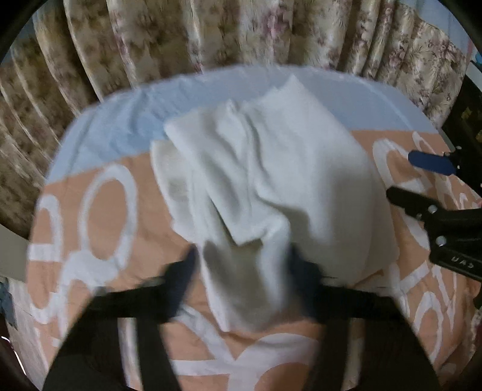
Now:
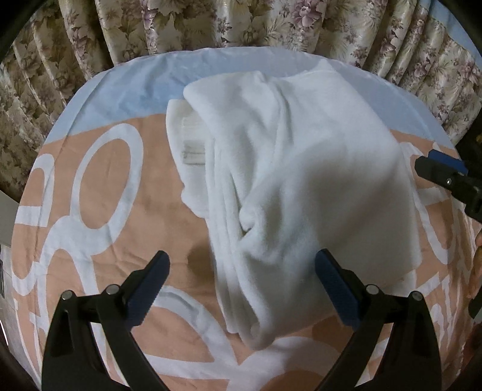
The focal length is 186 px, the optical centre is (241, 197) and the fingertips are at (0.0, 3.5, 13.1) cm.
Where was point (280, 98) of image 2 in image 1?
[248, 128]
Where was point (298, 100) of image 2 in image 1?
[266, 123]
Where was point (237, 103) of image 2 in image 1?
[211, 137]
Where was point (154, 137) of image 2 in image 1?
[144, 175]
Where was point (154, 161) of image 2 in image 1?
[147, 197]
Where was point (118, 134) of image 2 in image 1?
[112, 174]
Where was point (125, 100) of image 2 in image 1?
[114, 139]
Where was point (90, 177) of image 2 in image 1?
[94, 214]
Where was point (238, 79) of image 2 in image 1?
[211, 113]
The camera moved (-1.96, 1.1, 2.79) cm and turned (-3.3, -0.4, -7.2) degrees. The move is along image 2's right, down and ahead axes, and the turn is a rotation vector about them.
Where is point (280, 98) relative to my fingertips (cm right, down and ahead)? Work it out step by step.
Same point in image 1: (248, 128)
Lens distortion: too large to triangulate
Depth ≈ 14.1 cm
Right of the camera ≈ 3.3 cm
Down from the camera ≈ -8.5 cm
From the fingertips = (right, down, depth) - fingertips = (3.3, -8.5, 14.1) - (0.0, 3.5, 13.1) = (3.3, -12.0, 1.0) cm
Is that point where the fingertips would close? no
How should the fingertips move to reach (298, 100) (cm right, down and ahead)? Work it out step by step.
Same point in image 1: (266, 123)
Lens distortion: too large to triangulate
Depth ≈ 15.2 cm
Right of the camera ≈ 5.4 cm
Down from the camera ≈ -9.2 cm
From the fingertips = (right, down, depth) - fingertips = (5.4, -9.2, 15.2) - (0.0, 3.5, 13.1) = (5.4, -12.7, 2.1) cm
Is that point where the fingertips would close? no
